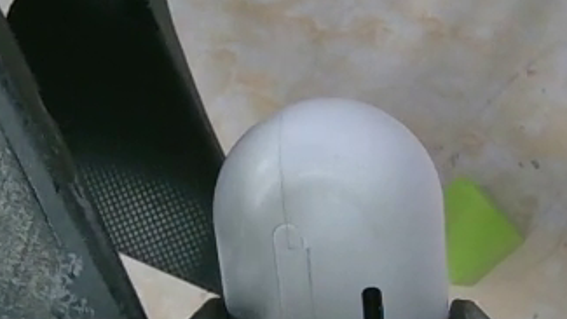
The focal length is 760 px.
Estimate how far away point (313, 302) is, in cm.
12.5
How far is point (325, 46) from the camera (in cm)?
29.0
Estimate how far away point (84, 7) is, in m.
0.148
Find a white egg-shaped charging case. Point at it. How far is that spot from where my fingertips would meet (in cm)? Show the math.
Where the fingertips would meet: at (348, 318), depth ≈ 14.9 cm
White egg-shaped charging case: at (328, 204), depth ≈ 12.3 cm
Forward = object depth - fingertip depth = 12.3 - 14.9 = -2.6 cm
Right of the fingertips ≈ -0.2 cm
Down from the fingertips ≈ -2.2 cm
Straight-line distance = sqrt(forward^2 + right^2 + down^2) = sqrt((-2.6)^2 + (-0.2)^2 + (-2.2)^2) = 3.4 cm
